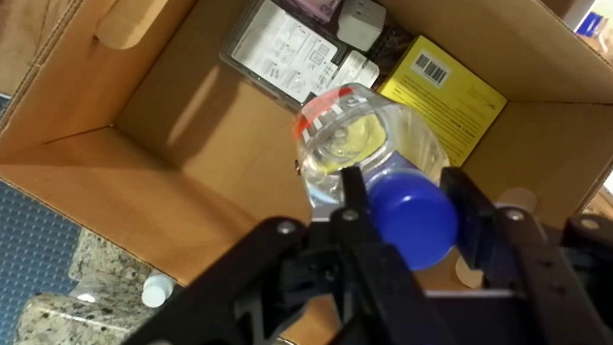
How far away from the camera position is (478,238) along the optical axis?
0.433 ft

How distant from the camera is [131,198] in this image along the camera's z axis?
395 mm

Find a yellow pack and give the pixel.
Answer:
(450, 95)

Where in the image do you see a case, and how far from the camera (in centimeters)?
(285, 44), 51.9 centimeters

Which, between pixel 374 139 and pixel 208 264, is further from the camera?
pixel 208 264

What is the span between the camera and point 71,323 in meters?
0.47

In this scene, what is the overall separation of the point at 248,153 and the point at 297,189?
7.9 cm

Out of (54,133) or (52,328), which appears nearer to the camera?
(54,133)

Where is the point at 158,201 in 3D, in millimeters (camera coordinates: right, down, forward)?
(-139, 27, 425)

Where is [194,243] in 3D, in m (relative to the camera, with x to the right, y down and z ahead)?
(-0.097, 0.061, 0.389)

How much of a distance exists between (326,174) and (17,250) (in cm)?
151.8

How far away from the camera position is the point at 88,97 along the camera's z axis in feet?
1.32

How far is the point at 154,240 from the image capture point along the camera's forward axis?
0.35m

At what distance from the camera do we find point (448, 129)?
1.762ft

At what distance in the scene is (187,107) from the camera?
0.55m

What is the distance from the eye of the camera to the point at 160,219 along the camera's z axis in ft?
1.29

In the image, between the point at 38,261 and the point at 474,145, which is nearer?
the point at 474,145

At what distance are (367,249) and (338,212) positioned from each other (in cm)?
2.7

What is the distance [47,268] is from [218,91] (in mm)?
1189
